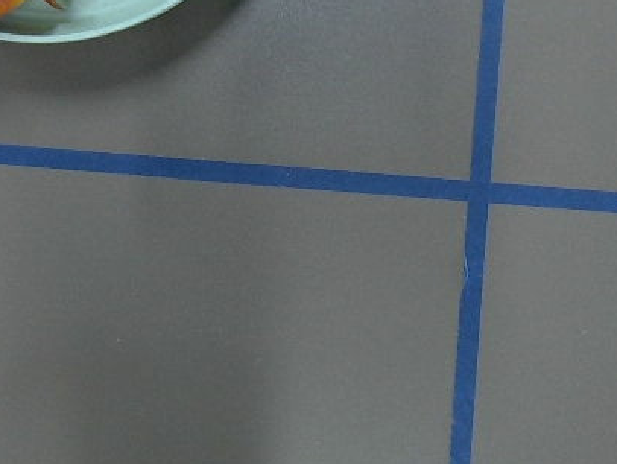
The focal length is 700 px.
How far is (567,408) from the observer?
345mm

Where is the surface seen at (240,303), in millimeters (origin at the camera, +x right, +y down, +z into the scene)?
(-33, 35, 342)

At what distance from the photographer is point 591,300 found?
347 millimetres

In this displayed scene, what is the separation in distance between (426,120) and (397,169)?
2.8 centimetres

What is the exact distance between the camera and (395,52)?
34.8 cm

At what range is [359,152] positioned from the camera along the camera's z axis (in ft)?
1.134

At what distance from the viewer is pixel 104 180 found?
34.2cm

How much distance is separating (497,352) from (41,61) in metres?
0.266

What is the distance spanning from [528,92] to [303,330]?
0.528 feet

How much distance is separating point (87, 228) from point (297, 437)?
0.474 feet

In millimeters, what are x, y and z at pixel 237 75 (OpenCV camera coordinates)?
(-35, -78, 345)

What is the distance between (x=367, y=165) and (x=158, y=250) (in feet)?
0.362

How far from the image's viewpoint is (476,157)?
1.139ft

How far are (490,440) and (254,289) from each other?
5.30 inches

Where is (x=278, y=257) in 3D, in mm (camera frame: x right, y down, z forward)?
(-15, 13, 343)

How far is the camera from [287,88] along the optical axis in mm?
346

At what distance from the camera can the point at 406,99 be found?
34.7 centimetres

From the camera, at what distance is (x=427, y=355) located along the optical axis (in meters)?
0.343
